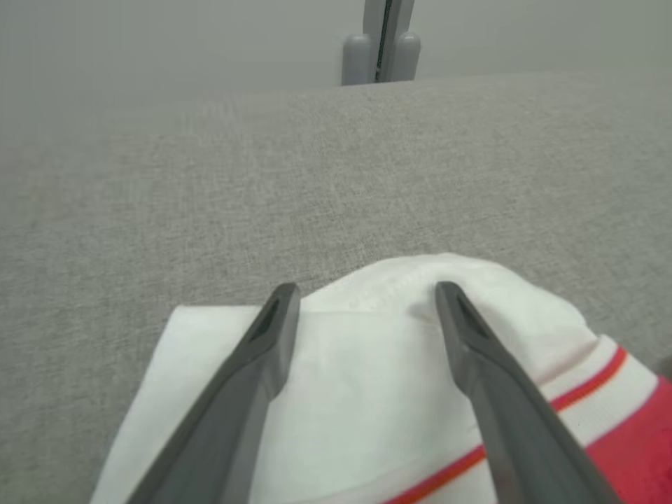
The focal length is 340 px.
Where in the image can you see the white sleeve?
(362, 351)

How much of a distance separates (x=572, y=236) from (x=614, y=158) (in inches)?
3.36

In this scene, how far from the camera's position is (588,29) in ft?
1.82

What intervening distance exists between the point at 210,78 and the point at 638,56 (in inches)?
32.10

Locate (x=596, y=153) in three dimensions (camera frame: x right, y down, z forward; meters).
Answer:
(0.155, -0.059, 0.186)

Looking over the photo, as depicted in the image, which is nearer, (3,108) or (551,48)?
(3,108)

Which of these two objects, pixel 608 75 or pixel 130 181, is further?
pixel 608 75

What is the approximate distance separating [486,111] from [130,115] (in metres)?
0.20

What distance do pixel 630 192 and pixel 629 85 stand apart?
0.16 meters

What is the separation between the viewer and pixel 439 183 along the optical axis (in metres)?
0.16

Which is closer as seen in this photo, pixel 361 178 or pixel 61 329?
pixel 61 329

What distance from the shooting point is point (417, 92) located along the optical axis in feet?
0.71

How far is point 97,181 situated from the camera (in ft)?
0.51

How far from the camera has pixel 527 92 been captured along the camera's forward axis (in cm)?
22.7

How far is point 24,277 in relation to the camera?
126 mm

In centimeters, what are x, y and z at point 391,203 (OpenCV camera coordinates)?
(2.5, -2.2, 15.2)

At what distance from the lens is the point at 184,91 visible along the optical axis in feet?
1.63

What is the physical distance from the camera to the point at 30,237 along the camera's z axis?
0.14m
